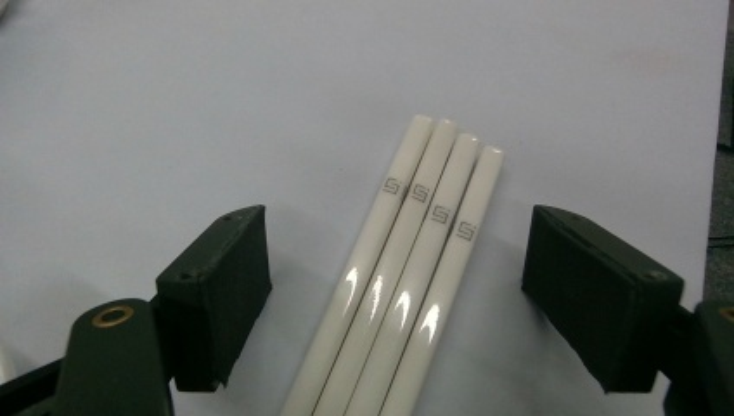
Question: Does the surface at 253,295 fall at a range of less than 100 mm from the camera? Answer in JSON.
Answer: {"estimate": true}

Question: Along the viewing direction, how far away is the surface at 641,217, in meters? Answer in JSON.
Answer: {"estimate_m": 0.113}

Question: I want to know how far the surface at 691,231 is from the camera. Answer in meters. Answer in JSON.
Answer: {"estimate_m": 0.111}

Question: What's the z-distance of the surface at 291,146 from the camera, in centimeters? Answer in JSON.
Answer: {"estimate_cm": 12.6}

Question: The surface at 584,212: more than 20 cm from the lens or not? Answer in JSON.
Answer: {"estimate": false}

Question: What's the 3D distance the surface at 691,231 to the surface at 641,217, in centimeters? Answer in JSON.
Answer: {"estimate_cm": 1.4}

